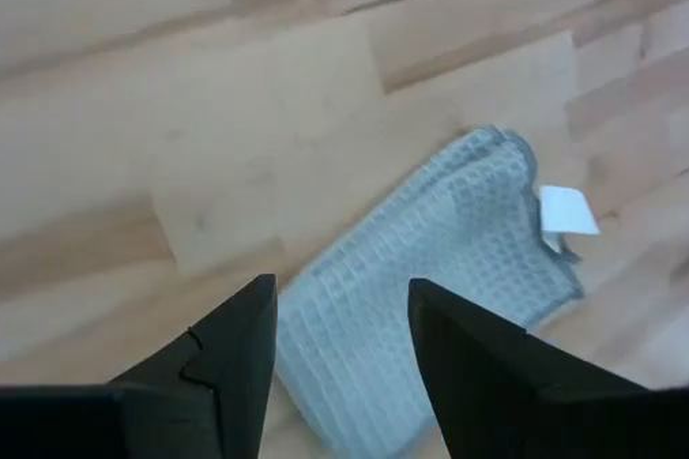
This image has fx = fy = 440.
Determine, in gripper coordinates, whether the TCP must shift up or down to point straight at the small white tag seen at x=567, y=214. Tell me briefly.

Go down.

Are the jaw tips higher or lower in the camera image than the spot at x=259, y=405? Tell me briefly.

In the camera image, the jaw tips appear higher than the spot at x=259, y=405.

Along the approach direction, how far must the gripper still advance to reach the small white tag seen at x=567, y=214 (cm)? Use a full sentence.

Along the gripper's pointing direction, the small white tag seen at x=567, y=214 lies ahead of the fingertips by 13.8 cm.

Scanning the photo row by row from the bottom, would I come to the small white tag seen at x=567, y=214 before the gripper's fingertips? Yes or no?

No.

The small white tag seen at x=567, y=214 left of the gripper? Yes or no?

no

